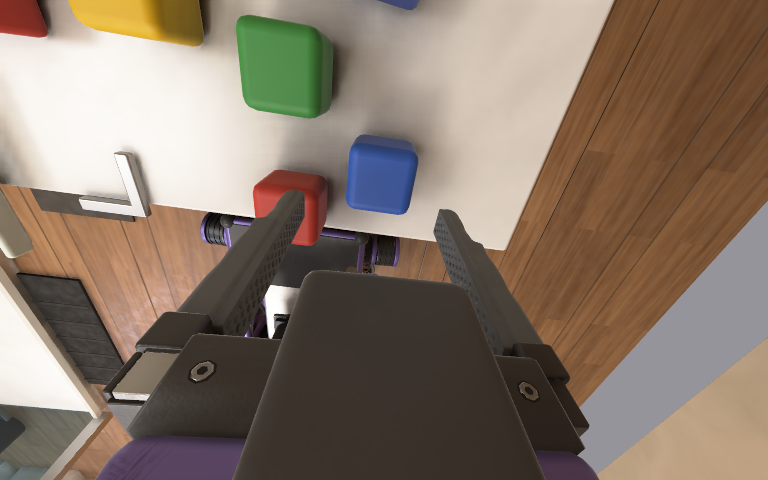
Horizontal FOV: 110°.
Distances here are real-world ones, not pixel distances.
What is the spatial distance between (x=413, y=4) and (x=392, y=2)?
1.5cm

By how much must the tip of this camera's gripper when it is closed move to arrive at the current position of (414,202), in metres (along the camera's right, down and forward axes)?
(0.036, -0.018, 0.088)

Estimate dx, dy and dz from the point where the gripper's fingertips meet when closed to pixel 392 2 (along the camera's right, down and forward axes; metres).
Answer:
(0.013, -0.135, 0.006)

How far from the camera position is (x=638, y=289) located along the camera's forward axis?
1.42 metres

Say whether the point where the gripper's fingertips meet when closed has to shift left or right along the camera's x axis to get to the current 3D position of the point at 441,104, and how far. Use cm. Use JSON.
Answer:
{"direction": "right", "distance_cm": 5.3}

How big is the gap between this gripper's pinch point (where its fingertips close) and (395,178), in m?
0.04

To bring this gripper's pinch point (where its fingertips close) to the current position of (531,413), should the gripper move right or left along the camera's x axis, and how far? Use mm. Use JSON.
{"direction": "right", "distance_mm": 37}

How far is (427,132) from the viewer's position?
22.4 cm

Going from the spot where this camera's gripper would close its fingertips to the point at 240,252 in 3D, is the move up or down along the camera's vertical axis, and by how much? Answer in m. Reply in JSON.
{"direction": "down", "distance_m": 0.022}

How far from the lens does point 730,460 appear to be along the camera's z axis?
167.0 centimetres

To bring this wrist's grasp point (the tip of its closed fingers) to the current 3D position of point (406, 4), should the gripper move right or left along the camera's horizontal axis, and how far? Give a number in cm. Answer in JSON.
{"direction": "right", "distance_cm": 2.1}

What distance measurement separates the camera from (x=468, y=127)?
0.728 feet

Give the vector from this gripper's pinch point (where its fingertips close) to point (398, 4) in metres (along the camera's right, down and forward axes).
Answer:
(0.017, -0.134, 0.006)

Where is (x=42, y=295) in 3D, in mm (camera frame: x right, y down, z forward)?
(-1844, 300, 1468)

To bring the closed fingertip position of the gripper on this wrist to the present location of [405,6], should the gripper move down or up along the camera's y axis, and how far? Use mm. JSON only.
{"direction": "up", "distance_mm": 133}

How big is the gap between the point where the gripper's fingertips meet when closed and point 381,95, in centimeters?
10.5

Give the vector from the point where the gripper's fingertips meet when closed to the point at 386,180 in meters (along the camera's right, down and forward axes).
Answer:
(0.009, -0.026, 0.026)

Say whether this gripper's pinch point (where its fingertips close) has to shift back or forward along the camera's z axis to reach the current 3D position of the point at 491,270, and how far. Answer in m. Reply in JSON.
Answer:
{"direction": "back", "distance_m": 0.052}
